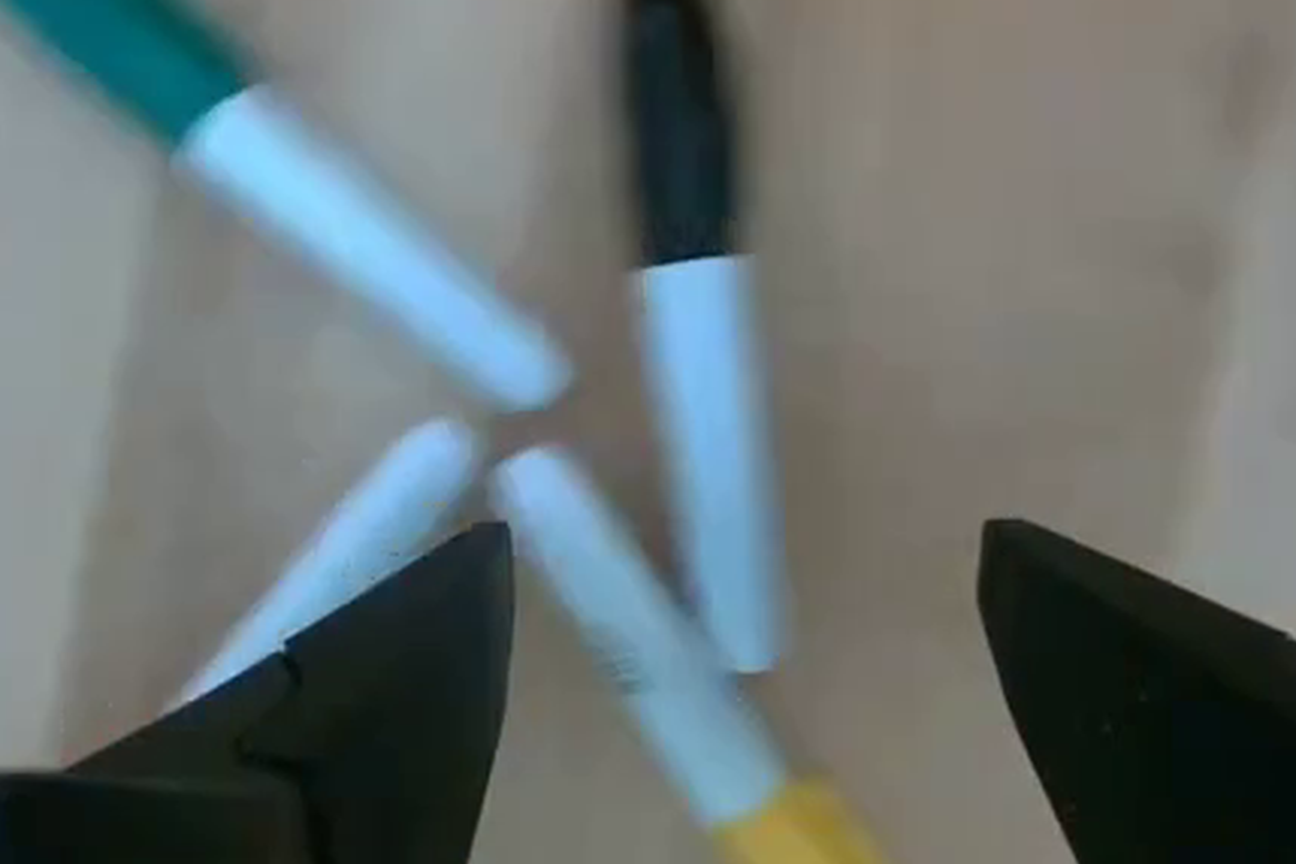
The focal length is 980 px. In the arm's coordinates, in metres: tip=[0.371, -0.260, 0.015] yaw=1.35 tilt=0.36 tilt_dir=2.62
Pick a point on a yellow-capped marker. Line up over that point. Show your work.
Yellow-capped marker: at (672, 723)
Where the gripper would land: (722, 539)
Offset right in the picture ~ -0.007 m
Offset up in the picture ~ -0.021 m
Picture right, in the arm's axes = (cos(yaw), sin(yaw)) = (cos(1.35), sin(1.35)) = (0.219, 0.976)
Picture up, in the arm's axes = (-sin(yaw), cos(yaw)) = (-0.976, 0.219)
Move = offset right * picture right + offset up * picture up = -0.007 * (0.219, 0.976) + (-0.021) * (-0.976, 0.219) = (0.019, -0.011) m
Goal = tip + move = (0.371, -0.260) + (0.019, -0.011) = (0.390, -0.271) m
Length of the move = sqrt(0.019**2 + (-0.011)**2) = 0.022 m
Already lined up (within 0.02 m)? 0.022 >= 0.02, so no
